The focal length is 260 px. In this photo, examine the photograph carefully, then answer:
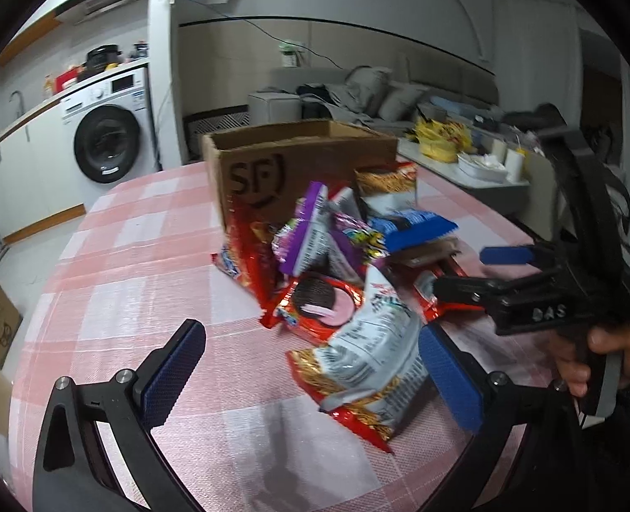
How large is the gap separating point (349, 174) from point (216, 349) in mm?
264

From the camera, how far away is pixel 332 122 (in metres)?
0.471

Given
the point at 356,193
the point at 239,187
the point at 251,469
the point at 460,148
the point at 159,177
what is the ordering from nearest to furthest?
the point at 251,469 < the point at 239,187 < the point at 356,193 < the point at 159,177 < the point at 460,148

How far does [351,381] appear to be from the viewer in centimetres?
13.9

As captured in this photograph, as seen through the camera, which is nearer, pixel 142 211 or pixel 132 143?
pixel 142 211

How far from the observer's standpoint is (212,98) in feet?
7.577

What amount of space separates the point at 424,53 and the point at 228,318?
13.616ft

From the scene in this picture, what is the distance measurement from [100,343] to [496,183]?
154.0cm

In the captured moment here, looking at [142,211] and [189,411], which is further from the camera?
[142,211]

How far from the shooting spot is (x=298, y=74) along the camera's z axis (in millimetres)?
2392

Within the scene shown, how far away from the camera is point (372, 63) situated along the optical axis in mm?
2573

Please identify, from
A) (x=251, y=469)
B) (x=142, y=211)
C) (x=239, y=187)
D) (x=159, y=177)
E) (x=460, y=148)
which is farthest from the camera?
(x=460, y=148)

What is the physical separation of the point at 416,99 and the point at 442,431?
9.905 ft

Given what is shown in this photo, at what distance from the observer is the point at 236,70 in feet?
7.222

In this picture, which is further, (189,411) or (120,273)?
(120,273)

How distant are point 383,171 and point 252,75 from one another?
2861 millimetres

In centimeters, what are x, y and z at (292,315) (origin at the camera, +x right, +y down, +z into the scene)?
(-1.9, 5.2, 22.0)

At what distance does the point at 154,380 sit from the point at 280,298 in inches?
6.44

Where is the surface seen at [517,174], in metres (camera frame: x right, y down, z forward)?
(1.232, -0.486, 1.130)

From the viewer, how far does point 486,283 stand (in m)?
0.131

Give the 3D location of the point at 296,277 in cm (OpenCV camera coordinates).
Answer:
(-1.7, 1.9, 23.1)

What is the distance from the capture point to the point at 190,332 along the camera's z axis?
0.101m

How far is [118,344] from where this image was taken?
0.717 feet
